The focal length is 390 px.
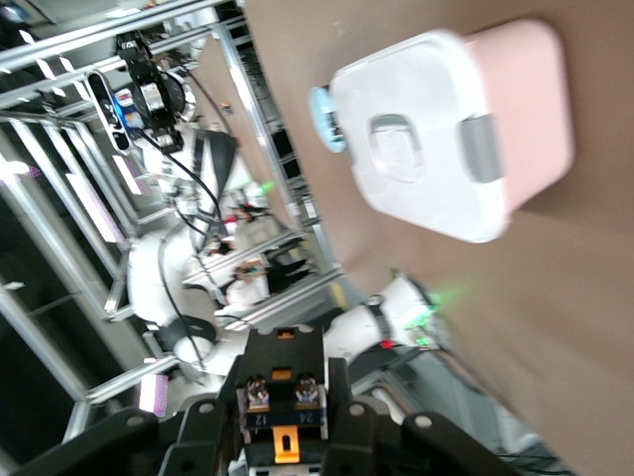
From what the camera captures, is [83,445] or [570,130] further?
[570,130]

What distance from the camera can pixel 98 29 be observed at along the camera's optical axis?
1.32 metres

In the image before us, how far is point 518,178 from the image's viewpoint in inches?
16.25

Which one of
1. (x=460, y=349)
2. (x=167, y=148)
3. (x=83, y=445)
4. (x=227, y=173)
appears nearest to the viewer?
(x=83, y=445)

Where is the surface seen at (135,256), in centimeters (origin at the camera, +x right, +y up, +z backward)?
(-34.7, -3.6, -73.7)

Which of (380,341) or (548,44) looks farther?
(380,341)

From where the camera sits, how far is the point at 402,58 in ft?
1.35

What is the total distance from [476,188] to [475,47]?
135mm

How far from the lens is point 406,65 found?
411 millimetres

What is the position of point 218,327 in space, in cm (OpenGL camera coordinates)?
(-20.0, -18.2, -78.1)

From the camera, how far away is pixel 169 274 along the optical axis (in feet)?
2.36

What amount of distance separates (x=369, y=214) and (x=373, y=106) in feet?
2.09

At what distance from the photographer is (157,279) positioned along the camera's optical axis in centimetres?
71.3

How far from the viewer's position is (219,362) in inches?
29.19

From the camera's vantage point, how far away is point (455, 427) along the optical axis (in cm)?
10.8

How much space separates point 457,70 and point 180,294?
604 mm

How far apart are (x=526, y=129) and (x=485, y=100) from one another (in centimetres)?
7.6

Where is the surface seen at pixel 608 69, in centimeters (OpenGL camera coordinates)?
(28.9, 16.7, -37.8)

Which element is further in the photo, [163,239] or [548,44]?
[163,239]

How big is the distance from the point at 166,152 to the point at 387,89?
31.6 centimetres

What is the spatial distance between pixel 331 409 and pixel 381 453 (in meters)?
0.02

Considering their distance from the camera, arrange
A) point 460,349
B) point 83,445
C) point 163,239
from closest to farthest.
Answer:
point 83,445 < point 163,239 < point 460,349

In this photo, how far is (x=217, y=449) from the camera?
9.4 centimetres
